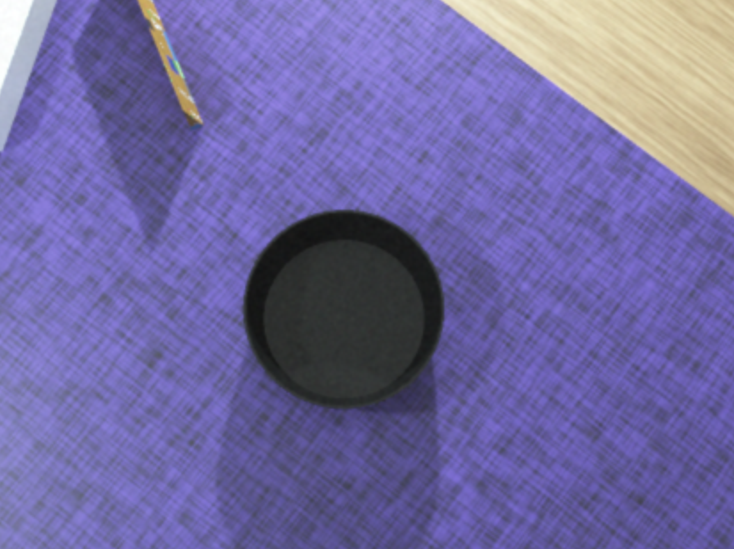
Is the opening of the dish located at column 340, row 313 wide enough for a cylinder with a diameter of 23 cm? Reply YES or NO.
NO
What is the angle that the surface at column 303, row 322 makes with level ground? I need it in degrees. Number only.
0
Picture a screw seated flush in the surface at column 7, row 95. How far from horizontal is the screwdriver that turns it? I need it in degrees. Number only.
1
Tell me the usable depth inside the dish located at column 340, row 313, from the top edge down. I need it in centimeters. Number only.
5
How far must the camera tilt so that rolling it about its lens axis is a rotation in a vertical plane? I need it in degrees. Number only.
79
